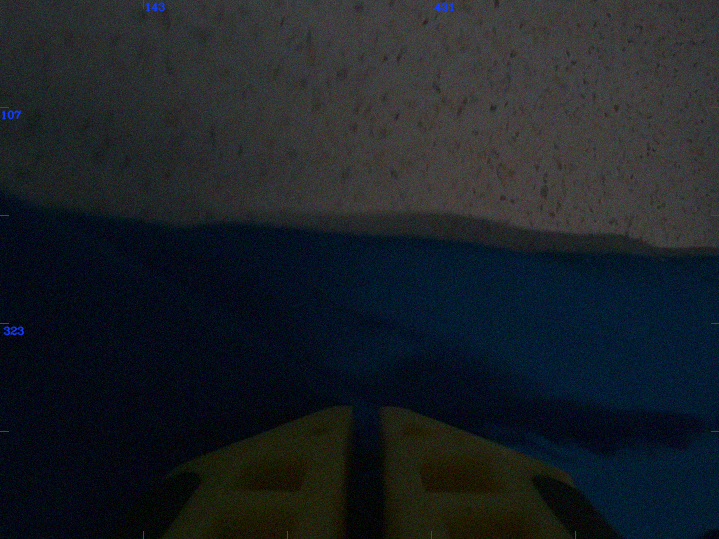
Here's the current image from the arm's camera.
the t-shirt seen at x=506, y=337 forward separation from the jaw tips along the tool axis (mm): 57
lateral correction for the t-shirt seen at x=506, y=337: right
